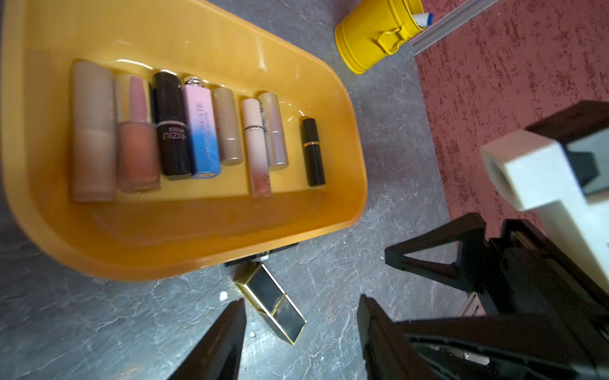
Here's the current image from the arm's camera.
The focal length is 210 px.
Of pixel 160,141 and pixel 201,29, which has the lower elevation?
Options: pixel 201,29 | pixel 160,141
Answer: pixel 160,141
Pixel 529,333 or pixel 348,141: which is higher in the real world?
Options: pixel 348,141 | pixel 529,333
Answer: pixel 529,333
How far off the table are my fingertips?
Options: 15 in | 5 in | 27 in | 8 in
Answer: 5 in
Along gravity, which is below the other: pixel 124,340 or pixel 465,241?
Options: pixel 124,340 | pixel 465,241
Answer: pixel 124,340
